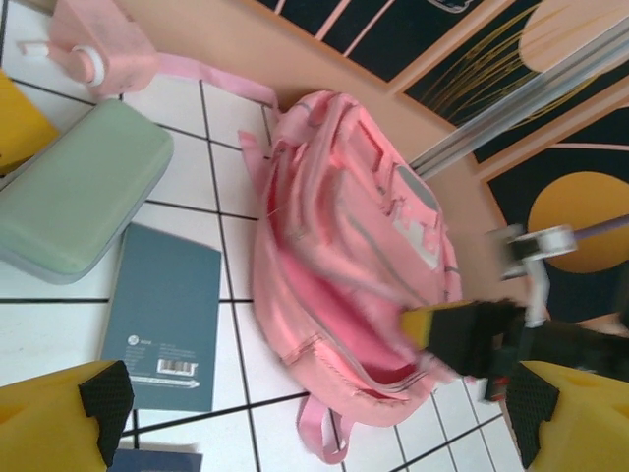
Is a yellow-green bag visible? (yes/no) no
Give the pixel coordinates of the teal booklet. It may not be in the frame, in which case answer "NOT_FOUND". (168, 315)
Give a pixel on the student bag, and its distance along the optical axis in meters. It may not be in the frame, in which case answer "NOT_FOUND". (334, 247), 0.404 m
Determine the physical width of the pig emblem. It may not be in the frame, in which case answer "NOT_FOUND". NOT_FOUND
